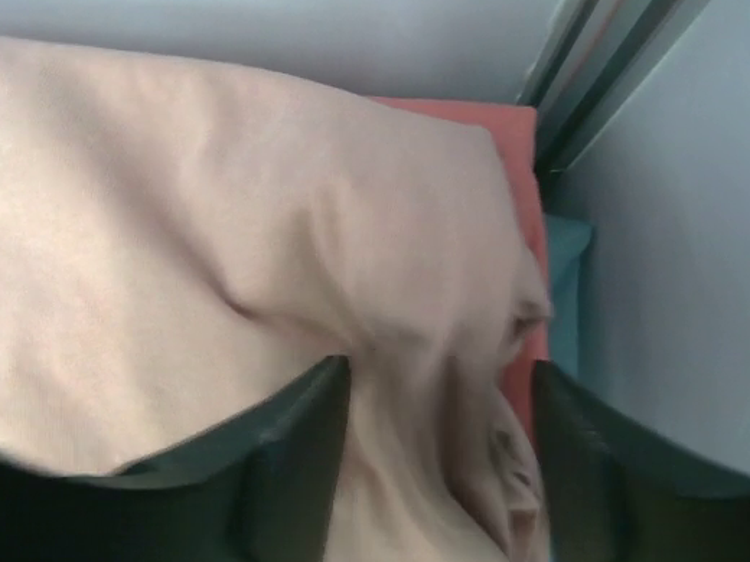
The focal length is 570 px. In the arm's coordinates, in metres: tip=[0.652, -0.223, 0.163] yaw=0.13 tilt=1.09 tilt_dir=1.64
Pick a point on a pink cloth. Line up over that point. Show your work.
Pink cloth: at (512, 124)
Spot straight below the gripper: (435, 371)
Gap right in the picture ≈ 0.027 m
Gap up in the picture ≈ 0.086 m
Picture right, in the arm's axes = (cos(yaw), sin(yaw)) = (cos(0.13), sin(0.13)) = (0.992, 0.130)
Picture up, in the arm's axes = (-sin(yaw), cos(yaw)) = (-0.130, 0.992)
Move = gap right × picture right + gap up × picture up = 0.027 × (0.992, 0.130) + 0.086 × (-0.130, 0.992) = (0.016, 0.089) m
New position = tip + move = (0.652, -0.223) + (0.016, 0.089) = (0.668, -0.134) m
Distance to move = √(0.016² + 0.089²) = 0.090 m
Already lined up (within 0.02 m)? 0.090 ≥ 0.02, so no
